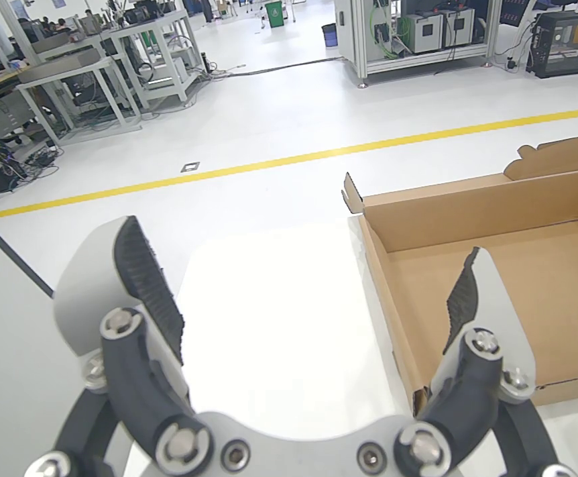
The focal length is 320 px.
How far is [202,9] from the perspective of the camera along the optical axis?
228.12 inches

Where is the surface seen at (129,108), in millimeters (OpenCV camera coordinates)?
(-1766, -1435, 3533)

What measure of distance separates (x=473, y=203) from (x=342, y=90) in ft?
9.29

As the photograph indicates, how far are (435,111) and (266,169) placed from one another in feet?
4.26

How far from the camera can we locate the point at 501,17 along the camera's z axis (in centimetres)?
261.0

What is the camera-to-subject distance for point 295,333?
14.04 inches

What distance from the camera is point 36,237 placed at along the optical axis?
2.02 metres

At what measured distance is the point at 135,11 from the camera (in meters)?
3.11

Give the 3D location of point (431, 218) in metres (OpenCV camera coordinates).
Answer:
(0.175, -0.025, 0.387)

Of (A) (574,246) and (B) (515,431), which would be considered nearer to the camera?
(B) (515,431)

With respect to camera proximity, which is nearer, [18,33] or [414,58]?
[414,58]

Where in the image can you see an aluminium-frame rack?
[422,7]

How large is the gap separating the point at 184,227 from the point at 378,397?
5.409ft

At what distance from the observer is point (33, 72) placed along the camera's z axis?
10.264 feet

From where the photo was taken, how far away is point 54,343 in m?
0.54

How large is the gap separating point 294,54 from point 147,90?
1.92 metres

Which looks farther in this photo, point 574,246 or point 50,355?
point 50,355

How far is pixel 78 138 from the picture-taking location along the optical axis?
330.8 cm

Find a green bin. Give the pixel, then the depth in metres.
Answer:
(276, 14), 5.510 metres
